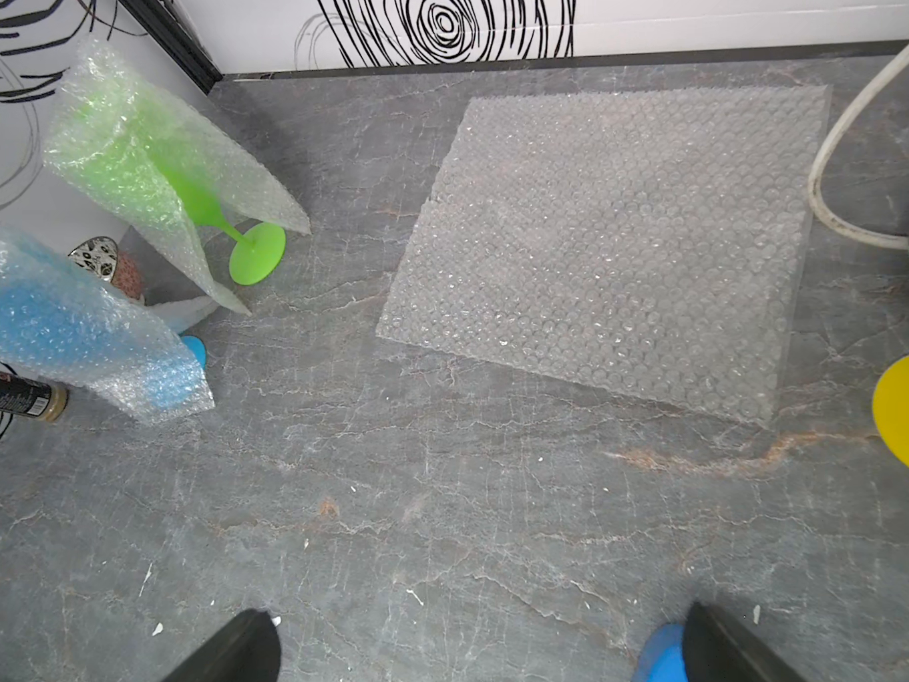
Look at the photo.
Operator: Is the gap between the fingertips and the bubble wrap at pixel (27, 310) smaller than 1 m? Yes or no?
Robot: yes
